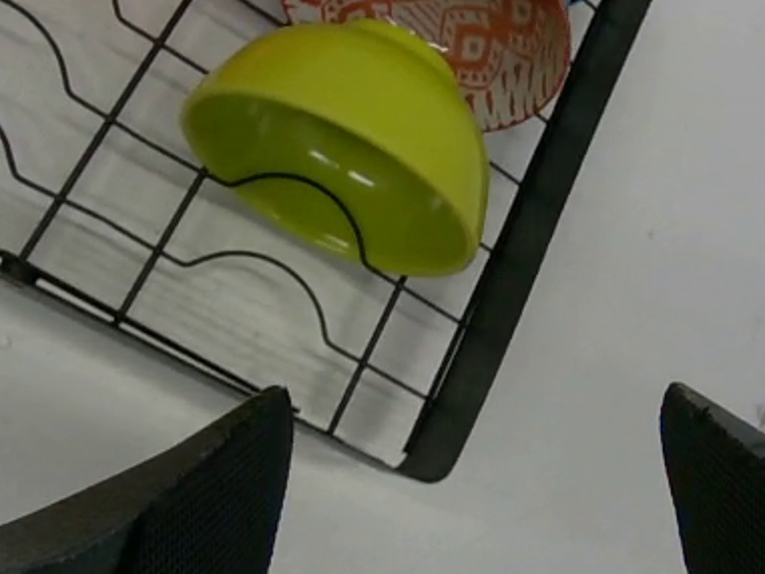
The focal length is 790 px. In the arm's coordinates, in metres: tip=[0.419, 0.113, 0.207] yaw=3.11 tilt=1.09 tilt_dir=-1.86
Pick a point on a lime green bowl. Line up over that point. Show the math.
Lime green bowl: pixel (398, 149)
Spot straight below the gripper: (276, 395)
Error right in the picture ~ 0.010 m
Error up in the picture ~ 0.070 m
Picture right, in the arm's axes = (cos(yaw), sin(yaw)) = (cos(3.11), sin(3.11)) = (-1.000, 0.032)
Picture up, in the arm's axes = (-sin(yaw), cos(yaw)) = (-0.032, -1.000)
Move = error right * picture right + error up * picture up = 0.010 * (-1.000, 0.032) + 0.070 * (-0.032, -1.000) = (-0.012, -0.070) m
New position = tip + move = (0.419, 0.113) + (-0.012, -0.070) = (0.407, 0.043) m
Length of the move = sqrt((-0.012)**2 + (-0.070)**2) = 0.071 m
Lined up before moving (within 0.02 m)? 0.071 >= 0.02, so no
